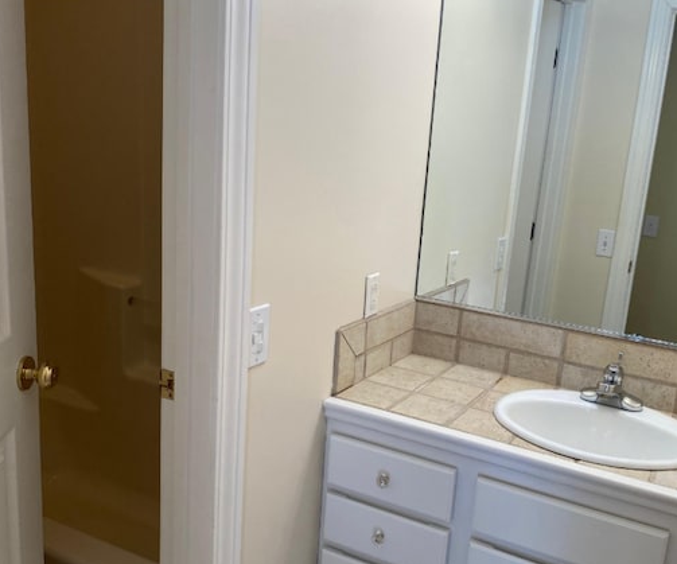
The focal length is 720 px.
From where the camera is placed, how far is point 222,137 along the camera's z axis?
1234 mm

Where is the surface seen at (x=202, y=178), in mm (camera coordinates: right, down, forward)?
(-236, -179, 1258)

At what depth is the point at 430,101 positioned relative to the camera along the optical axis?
2013 mm

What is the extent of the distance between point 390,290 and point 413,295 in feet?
0.55

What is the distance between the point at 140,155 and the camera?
2218 millimetres

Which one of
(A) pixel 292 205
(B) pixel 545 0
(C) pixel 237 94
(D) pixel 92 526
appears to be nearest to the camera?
(C) pixel 237 94

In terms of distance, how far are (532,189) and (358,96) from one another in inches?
27.5

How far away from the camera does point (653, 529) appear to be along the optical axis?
4.54ft

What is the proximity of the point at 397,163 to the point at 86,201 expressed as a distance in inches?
41.4

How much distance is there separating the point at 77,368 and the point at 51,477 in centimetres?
43

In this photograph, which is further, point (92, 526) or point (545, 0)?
point (92, 526)

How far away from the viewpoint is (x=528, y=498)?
4.93 ft

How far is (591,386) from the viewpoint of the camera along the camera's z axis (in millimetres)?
1865

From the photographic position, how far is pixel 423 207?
2072mm

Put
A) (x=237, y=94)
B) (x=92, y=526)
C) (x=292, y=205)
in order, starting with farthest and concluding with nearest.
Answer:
(x=92, y=526) → (x=292, y=205) → (x=237, y=94)

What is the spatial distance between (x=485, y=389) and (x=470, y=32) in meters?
1.01

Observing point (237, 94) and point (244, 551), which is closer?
point (237, 94)

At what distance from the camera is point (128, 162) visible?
2238mm

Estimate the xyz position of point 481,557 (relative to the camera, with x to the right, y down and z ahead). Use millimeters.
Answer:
(319, 617, 1573)

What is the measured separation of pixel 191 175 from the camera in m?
1.27

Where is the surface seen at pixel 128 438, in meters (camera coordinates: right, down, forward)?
(-0.72, 0.53, 2.45)

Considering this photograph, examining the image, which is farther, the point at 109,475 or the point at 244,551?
the point at 109,475

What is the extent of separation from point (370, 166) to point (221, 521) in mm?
889
